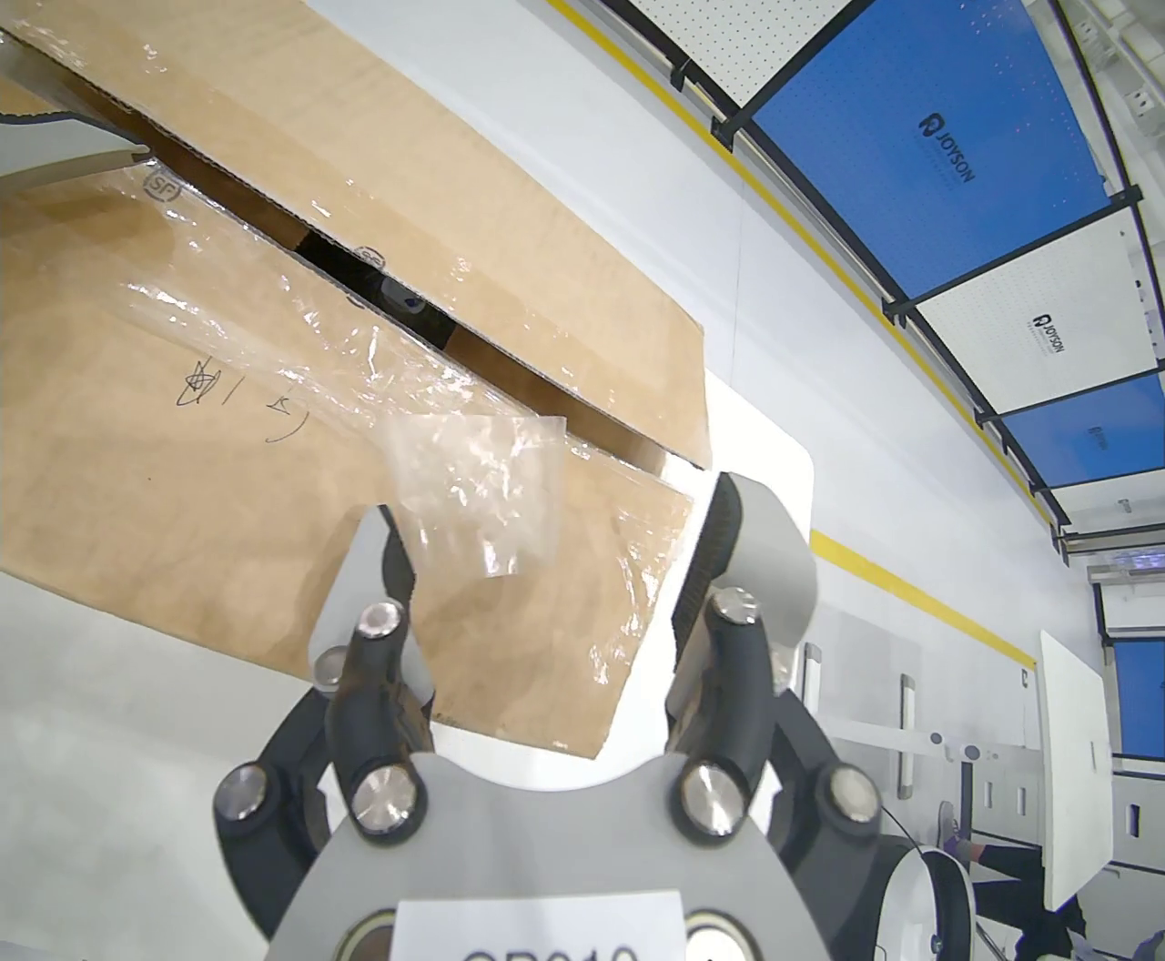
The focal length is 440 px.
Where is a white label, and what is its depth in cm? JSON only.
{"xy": [604, 925], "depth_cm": 5.7}
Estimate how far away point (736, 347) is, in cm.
159.2
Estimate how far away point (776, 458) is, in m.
0.567
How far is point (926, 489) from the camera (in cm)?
225.2
